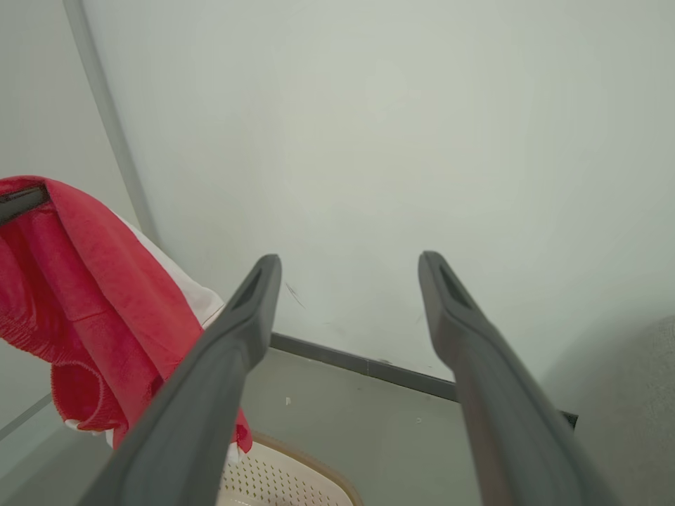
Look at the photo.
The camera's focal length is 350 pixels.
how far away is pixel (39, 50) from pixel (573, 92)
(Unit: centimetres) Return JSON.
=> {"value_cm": 77.2}
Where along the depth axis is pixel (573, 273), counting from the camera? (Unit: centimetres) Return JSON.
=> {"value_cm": 46.2}
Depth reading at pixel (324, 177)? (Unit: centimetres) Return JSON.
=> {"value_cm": 54.8}
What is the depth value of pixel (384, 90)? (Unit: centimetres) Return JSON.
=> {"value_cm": 44.9}
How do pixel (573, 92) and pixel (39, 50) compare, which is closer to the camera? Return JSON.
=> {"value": "pixel (573, 92)"}
